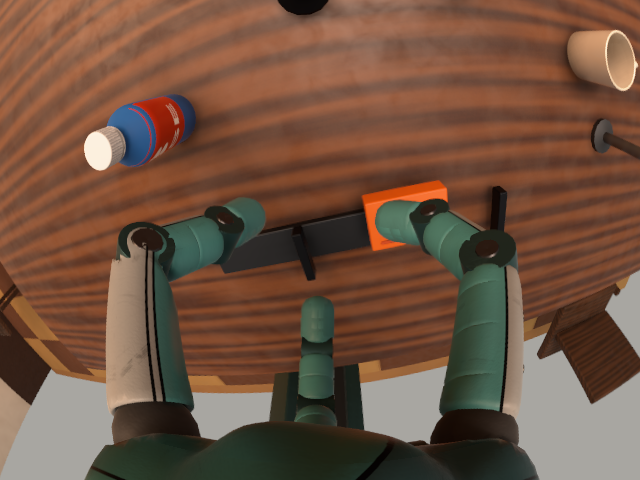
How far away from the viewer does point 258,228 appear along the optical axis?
123 millimetres

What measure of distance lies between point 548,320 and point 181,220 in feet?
8.151

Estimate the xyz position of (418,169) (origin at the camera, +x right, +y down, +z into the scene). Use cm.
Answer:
(11.7, -8.3, 31.8)

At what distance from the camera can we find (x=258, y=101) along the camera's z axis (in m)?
0.278

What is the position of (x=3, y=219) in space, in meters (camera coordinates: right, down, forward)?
(-0.703, -0.046, 0.350)

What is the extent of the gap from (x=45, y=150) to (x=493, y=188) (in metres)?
0.659

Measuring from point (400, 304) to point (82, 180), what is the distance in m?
0.534

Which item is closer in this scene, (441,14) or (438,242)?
(438,242)

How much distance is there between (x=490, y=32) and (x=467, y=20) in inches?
1.25

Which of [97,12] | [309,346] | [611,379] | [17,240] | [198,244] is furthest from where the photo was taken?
[611,379]

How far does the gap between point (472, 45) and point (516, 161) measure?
0.160m

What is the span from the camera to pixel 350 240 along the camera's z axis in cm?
35.7

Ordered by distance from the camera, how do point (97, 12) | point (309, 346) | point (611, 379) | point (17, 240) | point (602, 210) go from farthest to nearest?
point (611, 379) > point (17, 240) > point (602, 210) > point (97, 12) > point (309, 346)

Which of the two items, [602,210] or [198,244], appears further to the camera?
[602,210]

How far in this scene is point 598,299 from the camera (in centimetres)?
90.7

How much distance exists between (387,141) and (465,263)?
0.843 feet

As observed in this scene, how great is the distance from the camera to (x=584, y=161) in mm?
292

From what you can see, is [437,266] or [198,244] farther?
[437,266]

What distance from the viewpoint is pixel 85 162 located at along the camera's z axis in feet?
0.999

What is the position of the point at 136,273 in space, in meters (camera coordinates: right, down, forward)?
(-0.047, 0.009, 0.062)

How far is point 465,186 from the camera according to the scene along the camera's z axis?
32.7 cm

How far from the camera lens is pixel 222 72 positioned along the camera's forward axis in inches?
10.20

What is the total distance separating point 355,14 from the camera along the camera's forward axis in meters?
0.227
